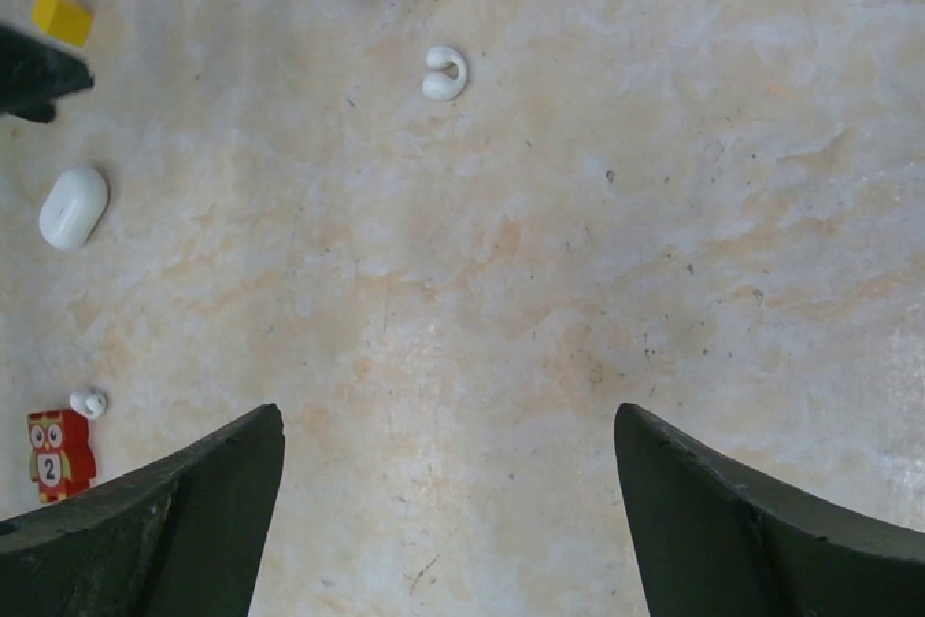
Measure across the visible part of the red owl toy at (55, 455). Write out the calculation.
Actual span ≈ 4.6 cm
Edge pixels: (34, 458), (93, 450)
Span in pixels = √((93 − 34)² + (458 − 450)²) = 60 px
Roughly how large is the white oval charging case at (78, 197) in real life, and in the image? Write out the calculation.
Actual span ≈ 6.6 cm
Edge pixels: (52, 244), (96, 168)
Span in pixels = √((96 − 52)² + (244 − 168)²) = 88 px
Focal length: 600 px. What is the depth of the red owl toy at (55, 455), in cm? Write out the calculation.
Depth = focal length × actual span / span in pixels = 600 × 4.6 / 60 = 46.0 cm
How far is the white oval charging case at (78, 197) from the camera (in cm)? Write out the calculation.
Depth = focal length × actual span / span in pixels = 600 × 6.6 / 88 = 45.0 cm
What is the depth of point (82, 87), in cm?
24.7
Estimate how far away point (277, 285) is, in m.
0.366
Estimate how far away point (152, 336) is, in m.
0.418
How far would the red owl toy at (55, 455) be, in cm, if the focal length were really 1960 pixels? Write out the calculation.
Depth = focal length × actual span / span in pixels = 1960 × 4.6 / 60 = 150.3 cm
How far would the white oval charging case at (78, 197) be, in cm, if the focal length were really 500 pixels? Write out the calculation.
Depth = focal length × actual span / span in pixels = 500 × 6.6 / 88 = 37.5 cm
